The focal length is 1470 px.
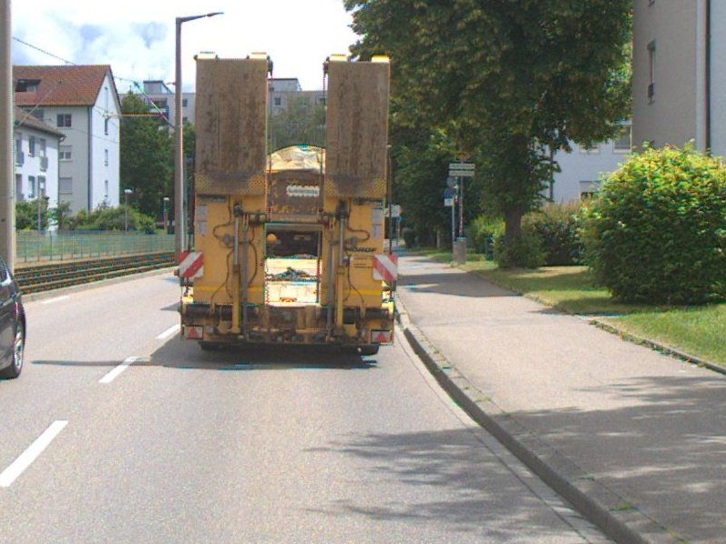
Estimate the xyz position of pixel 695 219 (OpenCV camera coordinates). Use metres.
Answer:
(5.65, -0.85, 25.45)

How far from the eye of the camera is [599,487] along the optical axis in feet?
28.4

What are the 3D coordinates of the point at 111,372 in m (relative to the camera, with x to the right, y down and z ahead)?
(-2.63, 1.00, 15.25)

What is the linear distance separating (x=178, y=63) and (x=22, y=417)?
4821 centimetres

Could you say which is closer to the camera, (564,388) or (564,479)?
(564,479)

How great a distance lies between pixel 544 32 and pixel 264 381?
30.7m

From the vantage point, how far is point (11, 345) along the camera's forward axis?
1431 centimetres

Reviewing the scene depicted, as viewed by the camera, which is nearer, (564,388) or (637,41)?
(564,388)

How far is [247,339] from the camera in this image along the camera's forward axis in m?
16.9

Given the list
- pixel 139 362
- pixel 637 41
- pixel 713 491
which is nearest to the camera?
pixel 713 491

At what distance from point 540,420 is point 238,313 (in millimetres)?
5904

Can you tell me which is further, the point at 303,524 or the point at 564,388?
the point at 564,388

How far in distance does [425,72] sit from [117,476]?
35075 mm

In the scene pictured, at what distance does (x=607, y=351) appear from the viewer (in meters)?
17.0

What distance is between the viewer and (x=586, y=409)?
12.0 meters

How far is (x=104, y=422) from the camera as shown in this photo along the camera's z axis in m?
11.4

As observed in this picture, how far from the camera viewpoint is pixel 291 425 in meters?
11.7

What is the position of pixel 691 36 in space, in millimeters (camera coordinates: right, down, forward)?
(7834, -5371, 35583)

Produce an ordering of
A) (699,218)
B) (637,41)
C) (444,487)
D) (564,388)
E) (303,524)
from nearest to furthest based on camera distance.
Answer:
1. (303,524)
2. (444,487)
3. (564,388)
4. (699,218)
5. (637,41)

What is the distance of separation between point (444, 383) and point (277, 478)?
6.14 metres

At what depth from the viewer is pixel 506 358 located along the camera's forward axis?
1636 centimetres

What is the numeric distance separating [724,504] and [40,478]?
3.99m

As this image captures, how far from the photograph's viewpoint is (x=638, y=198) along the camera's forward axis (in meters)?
25.8
